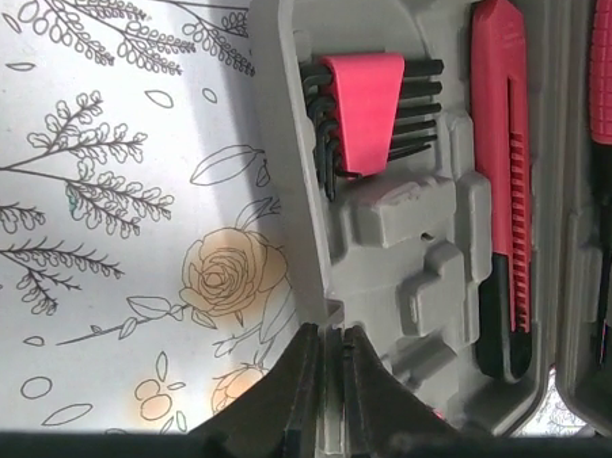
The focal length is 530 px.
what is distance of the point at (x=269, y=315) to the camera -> 164 millimetres.
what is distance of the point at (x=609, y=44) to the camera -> 158 millimetres.
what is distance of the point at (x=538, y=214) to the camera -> 197 millimetres.
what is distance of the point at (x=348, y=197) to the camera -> 158 millimetres.
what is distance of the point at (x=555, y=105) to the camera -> 181 millimetres.
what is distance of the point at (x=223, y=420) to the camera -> 80 millimetres.
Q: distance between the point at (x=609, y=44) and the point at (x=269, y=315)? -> 133 millimetres.
